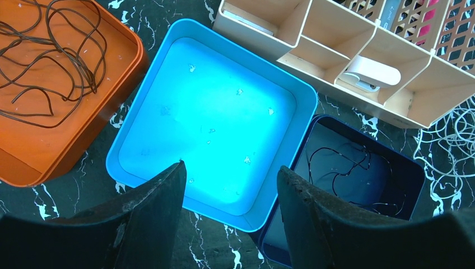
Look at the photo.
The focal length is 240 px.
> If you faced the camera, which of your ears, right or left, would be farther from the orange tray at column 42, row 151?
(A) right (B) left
(B) left
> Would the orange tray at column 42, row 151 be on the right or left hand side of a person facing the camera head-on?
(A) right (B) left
(A) right
